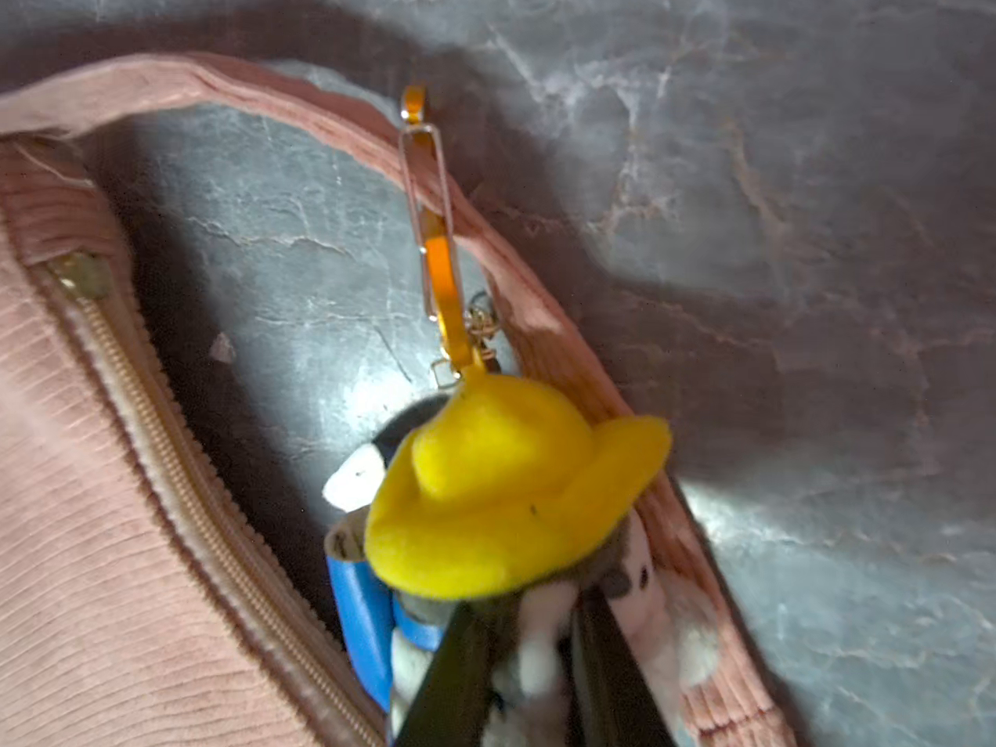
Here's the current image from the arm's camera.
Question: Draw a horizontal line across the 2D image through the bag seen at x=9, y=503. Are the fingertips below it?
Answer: yes

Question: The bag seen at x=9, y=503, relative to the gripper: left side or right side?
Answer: left

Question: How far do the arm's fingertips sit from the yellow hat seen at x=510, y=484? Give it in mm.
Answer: about 28 mm

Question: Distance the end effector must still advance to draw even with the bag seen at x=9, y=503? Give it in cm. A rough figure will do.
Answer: about 4 cm

